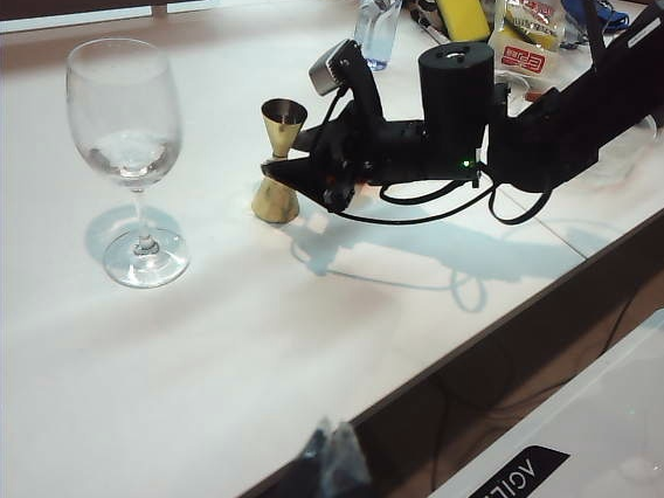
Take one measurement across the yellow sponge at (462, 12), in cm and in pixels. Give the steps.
Actual size ~ 7.2 cm
Edge pixels: (443, 19), (481, 6)
Size in pixels = sqrt((481 - 443)**2 + (19 - 6)**2) = 40 px
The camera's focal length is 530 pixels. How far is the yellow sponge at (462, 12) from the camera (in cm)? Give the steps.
Depth = focal length * actual size / size in pixels = 530 * 7.2 / 40 = 95.4 cm
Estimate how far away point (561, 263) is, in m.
0.61
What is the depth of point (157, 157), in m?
0.40
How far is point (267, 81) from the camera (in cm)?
76.8
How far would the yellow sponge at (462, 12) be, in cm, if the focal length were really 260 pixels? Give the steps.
Depth = focal length * actual size / size in pixels = 260 * 7.2 / 40 = 46.8 cm
